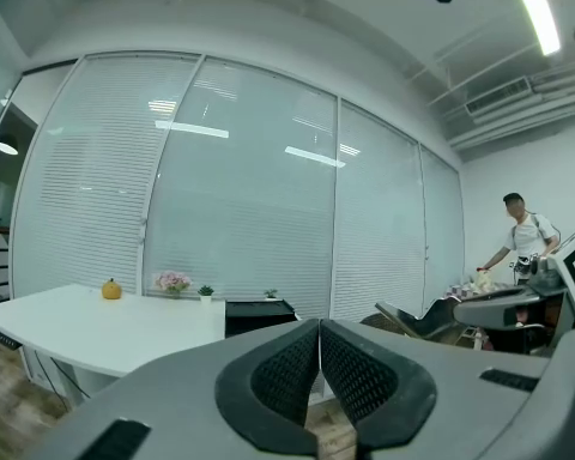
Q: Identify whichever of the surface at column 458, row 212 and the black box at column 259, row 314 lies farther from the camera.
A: The surface at column 458, row 212.
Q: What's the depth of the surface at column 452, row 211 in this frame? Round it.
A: 1.7 metres.
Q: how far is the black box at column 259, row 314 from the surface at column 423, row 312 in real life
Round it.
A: 1.6 metres.
